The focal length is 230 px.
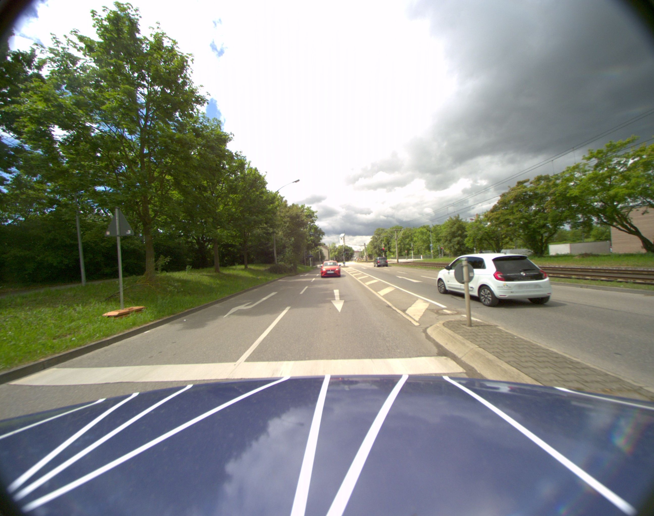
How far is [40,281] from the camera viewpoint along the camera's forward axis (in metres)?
11.6

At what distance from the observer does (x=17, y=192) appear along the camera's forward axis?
12569mm

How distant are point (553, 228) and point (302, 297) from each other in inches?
1052

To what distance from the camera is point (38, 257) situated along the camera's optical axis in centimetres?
1135

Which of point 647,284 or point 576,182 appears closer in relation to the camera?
point 647,284

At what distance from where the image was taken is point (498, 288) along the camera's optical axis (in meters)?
6.07

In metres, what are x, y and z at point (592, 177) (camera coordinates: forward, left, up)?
(15.50, -17.85, 5.63)

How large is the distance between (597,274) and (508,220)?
12.8 m

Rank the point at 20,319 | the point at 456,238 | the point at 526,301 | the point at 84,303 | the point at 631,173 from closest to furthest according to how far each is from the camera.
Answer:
1. the point at 526,301
2. the point at 20,319
3. the point at 84,303
4. the point at 631,173
5. the point at 456,238

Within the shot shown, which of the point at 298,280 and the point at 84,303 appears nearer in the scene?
the point at 84,303

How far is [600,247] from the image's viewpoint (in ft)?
110

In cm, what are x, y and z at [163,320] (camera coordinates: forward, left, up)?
(644, 461, -167)

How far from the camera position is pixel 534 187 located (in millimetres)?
22835

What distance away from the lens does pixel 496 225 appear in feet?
91.1

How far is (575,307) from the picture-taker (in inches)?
211

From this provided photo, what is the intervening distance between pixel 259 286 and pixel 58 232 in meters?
10.6

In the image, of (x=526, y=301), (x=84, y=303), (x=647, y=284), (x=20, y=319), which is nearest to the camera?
(x=526, y=301)

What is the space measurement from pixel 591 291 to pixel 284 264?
861 inches

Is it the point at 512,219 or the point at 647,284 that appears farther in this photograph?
the point at 512,219

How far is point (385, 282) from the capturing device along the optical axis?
14494mm

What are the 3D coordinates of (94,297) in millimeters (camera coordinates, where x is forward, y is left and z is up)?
(7987, 8143, -1295)

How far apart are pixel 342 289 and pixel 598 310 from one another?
910 centimetres

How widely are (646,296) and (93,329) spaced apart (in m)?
15.4
